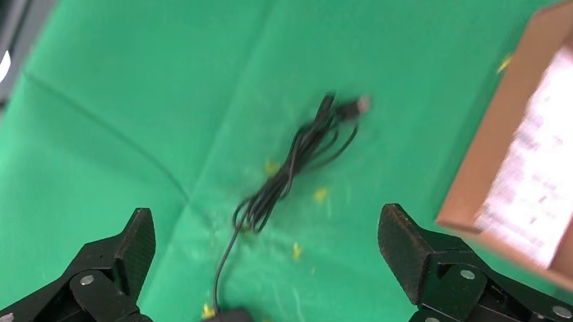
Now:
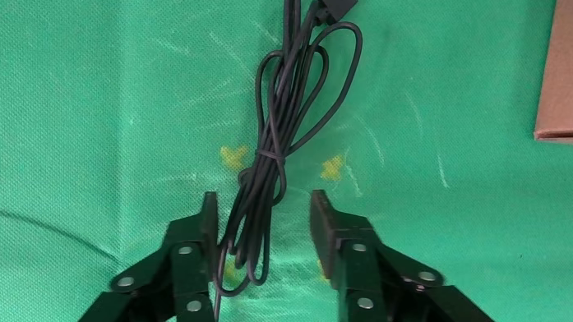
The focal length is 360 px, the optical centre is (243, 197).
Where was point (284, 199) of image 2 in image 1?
[285, 199]
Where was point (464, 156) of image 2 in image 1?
hidden
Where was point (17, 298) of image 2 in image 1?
[127, 198]
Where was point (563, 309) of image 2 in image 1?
out of view
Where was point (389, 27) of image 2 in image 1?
[376, 130]
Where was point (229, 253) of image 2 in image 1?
[248, 219]
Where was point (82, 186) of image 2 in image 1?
[187, 151]
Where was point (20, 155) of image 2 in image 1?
[164, 123]
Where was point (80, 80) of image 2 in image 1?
[210, 97]
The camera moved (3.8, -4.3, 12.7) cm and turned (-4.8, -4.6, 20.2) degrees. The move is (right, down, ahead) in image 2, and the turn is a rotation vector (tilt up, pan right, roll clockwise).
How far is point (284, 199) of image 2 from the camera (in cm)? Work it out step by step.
In image 1: (285, 199)
Lens distortion: small
Corrected for the turn = (285, 199) rotated by (4.8, 4.6, -20.2) degrees = (307, 149)
Disparity in y = 149 - 199 = -50 px
Pixels from centre = 149 - 197 = -48 px
Depth = (focal length * move down - pixels from centre * move ahead) / disparity = (360 * (-4.3) - (-48) * 12.7) / (-50) = (-1548 - (-609.6)) / (-50) = -938.4 / (-50) = 18.8 cm
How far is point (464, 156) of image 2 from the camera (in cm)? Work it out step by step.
In image 1: hidden, so can't triangulate
Depth by eye ≈ 21.0 cm
